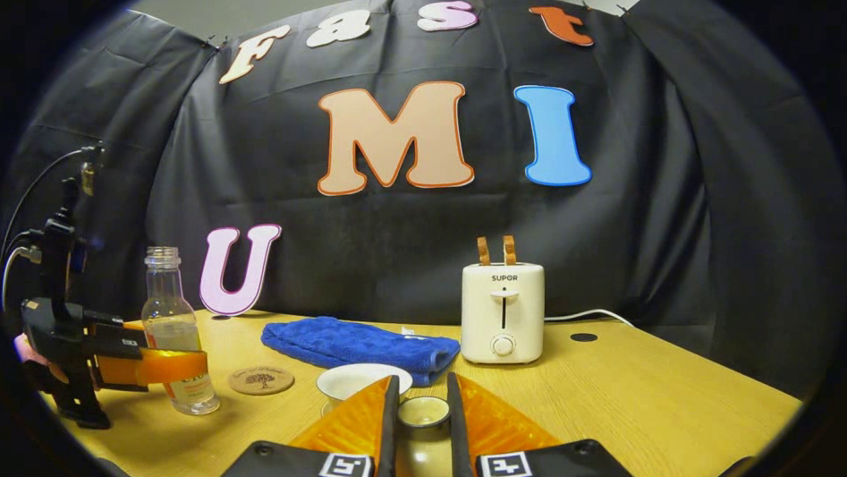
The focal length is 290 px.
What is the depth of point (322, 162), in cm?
70.3
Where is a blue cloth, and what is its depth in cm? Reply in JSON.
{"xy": [350, 344], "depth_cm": 45.1}
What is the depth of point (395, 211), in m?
0.694
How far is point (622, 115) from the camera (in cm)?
56.1
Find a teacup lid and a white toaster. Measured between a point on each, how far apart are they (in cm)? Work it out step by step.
Teacup lid: pixel (424, 415), depth ≈ 11.5 cm
White toaster: pixel (503, 311), depth ≈ 40.5 cm
Gap in the image plane ≈ 11.4 cm
Depth gap = 40.5 - 11.5 = 29.0 cm
Straight-line distance = √(gap in the image plane² + depth gap²) = √(11.4² + 29.0²) = 31.2 cm
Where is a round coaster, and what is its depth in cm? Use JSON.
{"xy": [260, 379], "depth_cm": 31.4}
